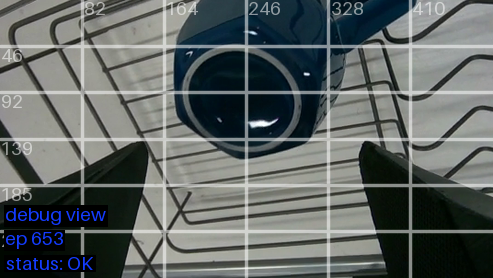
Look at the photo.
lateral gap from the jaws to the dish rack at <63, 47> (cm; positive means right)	-15.9
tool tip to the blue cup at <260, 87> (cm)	2.8
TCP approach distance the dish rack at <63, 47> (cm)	14.4
